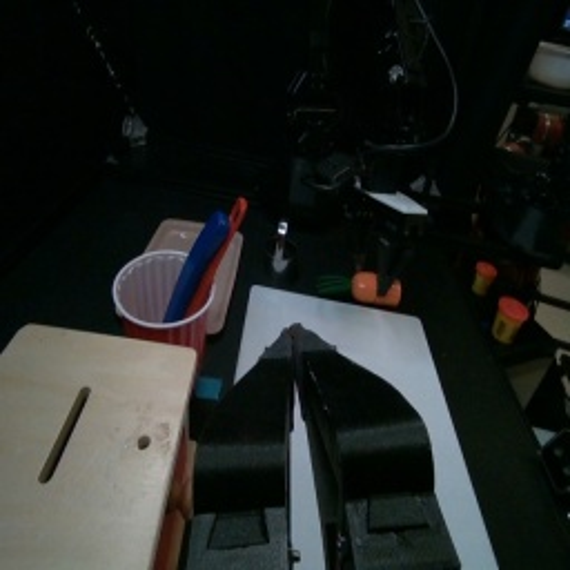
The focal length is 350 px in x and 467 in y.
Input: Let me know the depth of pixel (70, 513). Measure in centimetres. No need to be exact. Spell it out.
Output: twenty centimetres
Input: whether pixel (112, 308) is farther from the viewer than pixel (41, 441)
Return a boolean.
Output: true
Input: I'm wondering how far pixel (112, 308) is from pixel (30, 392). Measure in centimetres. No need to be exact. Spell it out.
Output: twenty-three centimetres
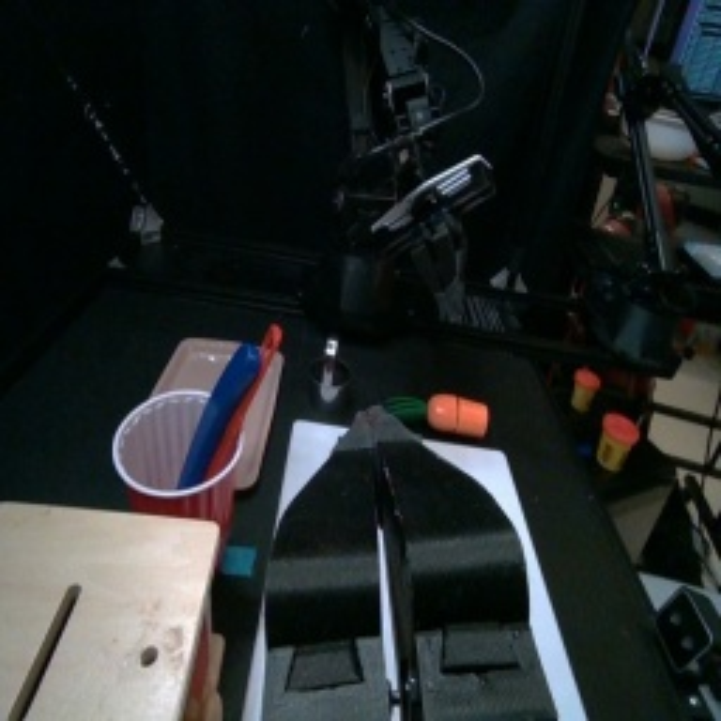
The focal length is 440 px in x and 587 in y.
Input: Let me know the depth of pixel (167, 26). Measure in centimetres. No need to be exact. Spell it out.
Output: seventy-six centimetres
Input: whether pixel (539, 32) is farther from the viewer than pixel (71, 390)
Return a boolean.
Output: true
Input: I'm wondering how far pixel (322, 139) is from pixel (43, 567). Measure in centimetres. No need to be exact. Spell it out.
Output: sixty-eight centimetres
